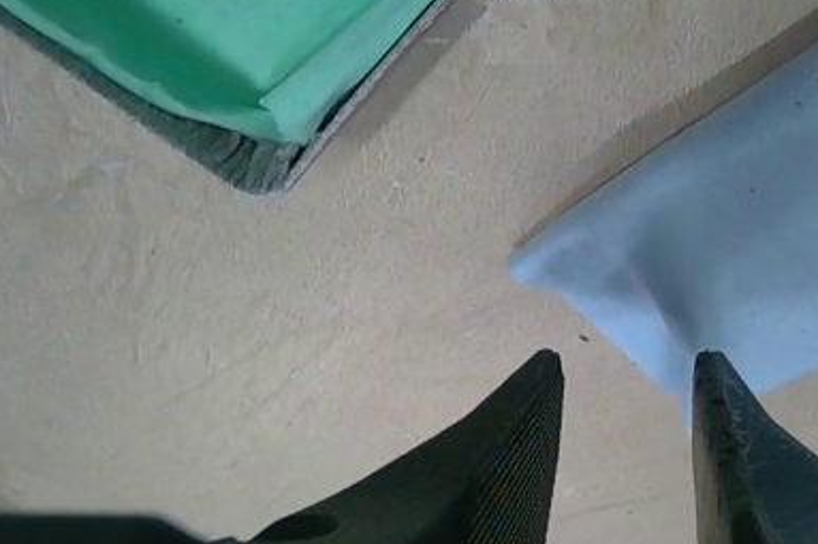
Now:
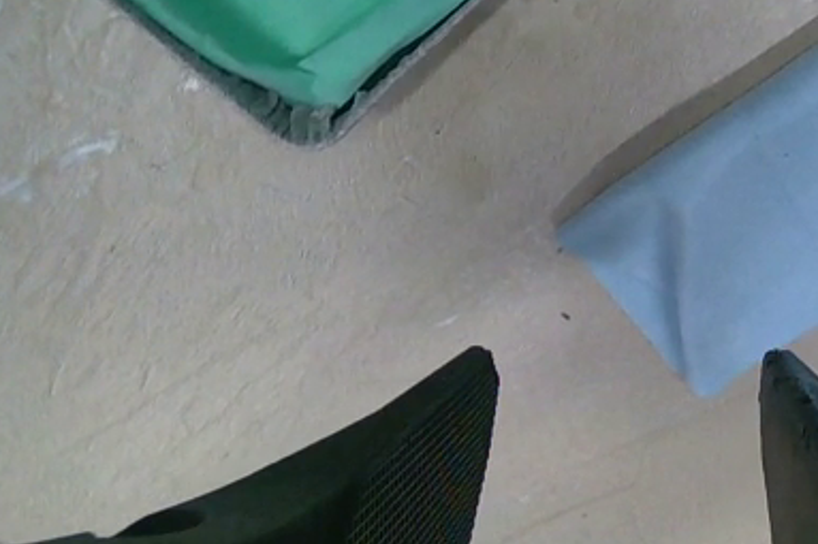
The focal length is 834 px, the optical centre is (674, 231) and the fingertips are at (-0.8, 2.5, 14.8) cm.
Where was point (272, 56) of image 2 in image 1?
[231, 95]
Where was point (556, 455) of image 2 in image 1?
[594, 458]
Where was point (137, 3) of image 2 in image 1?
[81, 56]
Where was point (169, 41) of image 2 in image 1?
[115, 94]
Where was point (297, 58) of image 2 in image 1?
[260, 94]
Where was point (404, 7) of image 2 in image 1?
[350, 41]
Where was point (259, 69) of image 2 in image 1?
[214, 112]
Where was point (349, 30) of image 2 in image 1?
[304, 64]
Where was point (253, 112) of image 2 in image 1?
[205, 159]
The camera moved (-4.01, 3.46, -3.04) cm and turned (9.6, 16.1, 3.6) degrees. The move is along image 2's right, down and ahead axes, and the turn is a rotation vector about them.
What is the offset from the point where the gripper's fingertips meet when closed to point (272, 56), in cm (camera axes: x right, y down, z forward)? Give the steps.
In image 1: (231, 95)
Lens distortion: small
Without the rotation = (231, 95) rotated by (-9.6, -16.1, -3.6) degrees = (-130, 265)
Shift in x = -130 - 272 = -402 px
Pixels from centre = -130 - 674 = -804 px
Depth = (focal length * move right - pixels from centre * move ahead) / shift = (834 * (-4.01) - (-804) * (-3.04)) / (-402) = (-3344.34 - 2444.16) / (-402) = -5788.5 / (-402) = 14.4 cm
Right of the camera = (x - centre x) * depth / focal length = (272 - 674) * 14.4 / 834 = -6.9 cm
Down from the camera = (y - centre y) * depth / focal length = (56 - 231) * 14.4 / 834 = -3.0 cm
From the fingertips = (right, down, depth) - fingertips = (-6.9, -3.0, 14.4) - (-0.8, 2.5, 14.8) = (-6.1, -5.5, -0.4) cm
Between the fingers? no
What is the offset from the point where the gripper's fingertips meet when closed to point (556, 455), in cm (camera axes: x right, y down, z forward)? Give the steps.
In image 1: (594, 458)
Lens distortion: small
Without the rotation = (594, 458) rotated by (-9.6, -16.1, -3.6) degrees = (351, 654)
Shift in x = 351 - 556 = -205 px
Pixels from centre = 351 - 674 = -323 px
Depth = (focal length * move right - pixels from centre * move ahead) / shift = (834 * (-4.01) - (-323) * (-3.04)) / (-205) = (-3344.34 - 981.92) / (-205) = -4326.26 / (-205) = 21.1 cm
Right of the camera = (x - centre x) * depth / focal length = (556 - 674) * 21.1 / 834 = -3.0 cm
Down from the camera = (y - centre y) * depth / focal length = (455 - 231) * 21.1 / 834 = 5.7 cm
From the fingertips = (right, down, depth) - fingertips = (-3.0, 5.7, 21.1) - (-0.8, 2.5, 14.8) = (-2.2, 3.2, 6.3) cm
Between the fingers? no
